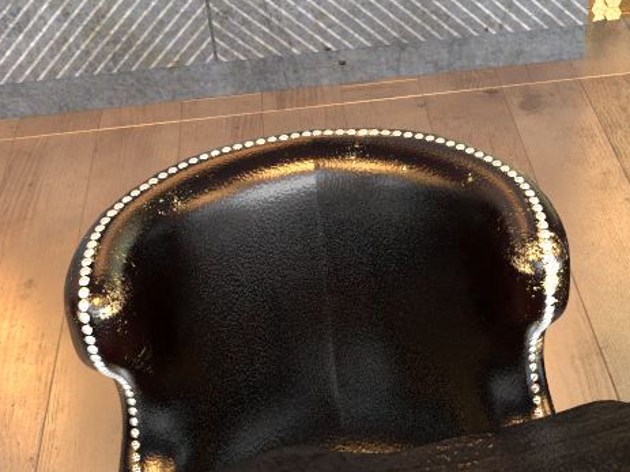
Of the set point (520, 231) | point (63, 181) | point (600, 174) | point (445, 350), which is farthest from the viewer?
point (63, 181)

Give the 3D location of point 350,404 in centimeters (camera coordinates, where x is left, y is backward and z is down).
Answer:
(-4, -142, 19)

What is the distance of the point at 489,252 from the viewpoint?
4.05 ft

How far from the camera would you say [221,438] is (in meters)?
1.39

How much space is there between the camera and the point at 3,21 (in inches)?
135

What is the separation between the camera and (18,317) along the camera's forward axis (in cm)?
289

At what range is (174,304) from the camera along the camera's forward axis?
1297 millimetres

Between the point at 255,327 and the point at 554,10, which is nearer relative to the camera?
the point at 255,327

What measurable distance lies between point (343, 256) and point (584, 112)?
218 centimetres

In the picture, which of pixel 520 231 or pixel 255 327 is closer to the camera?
pixel 520 231

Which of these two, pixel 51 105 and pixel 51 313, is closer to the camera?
pixel 51 313

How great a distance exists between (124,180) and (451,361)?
81.9 inches

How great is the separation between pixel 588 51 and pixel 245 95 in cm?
106

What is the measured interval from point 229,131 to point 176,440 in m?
2.17

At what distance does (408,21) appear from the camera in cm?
348

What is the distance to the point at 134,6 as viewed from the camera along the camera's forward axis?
3.41 meters

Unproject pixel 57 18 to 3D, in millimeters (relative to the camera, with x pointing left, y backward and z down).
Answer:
(716, -3424, -611)

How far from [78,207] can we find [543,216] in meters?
2.22

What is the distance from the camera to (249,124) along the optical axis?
3.48 m

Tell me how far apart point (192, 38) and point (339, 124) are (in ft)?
1.61

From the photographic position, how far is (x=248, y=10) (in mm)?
3437

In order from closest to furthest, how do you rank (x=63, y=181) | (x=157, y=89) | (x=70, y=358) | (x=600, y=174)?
(x=70, y=358) < (x=600, y=174) < (x=63, y=181) < (x=157, y=89)

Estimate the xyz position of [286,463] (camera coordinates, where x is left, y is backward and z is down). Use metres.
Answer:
(0.03, -1.19, 0.22)
